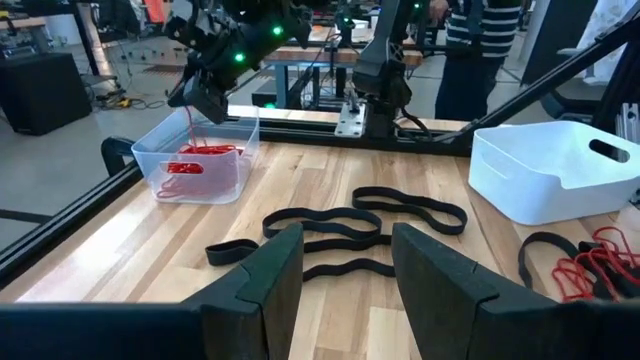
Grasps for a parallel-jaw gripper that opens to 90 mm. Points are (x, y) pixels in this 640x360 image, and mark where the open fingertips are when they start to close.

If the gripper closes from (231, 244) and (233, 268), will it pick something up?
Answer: Yes

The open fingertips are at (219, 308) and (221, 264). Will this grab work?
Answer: No

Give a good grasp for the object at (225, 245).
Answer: [[197, 263], [265, 251]]

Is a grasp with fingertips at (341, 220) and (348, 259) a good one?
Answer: Yes

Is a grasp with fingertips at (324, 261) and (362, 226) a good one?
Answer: Yes

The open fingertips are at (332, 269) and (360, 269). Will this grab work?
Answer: No

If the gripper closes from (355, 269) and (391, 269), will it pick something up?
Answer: No

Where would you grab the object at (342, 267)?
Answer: [[346, 258], [350, 281]]

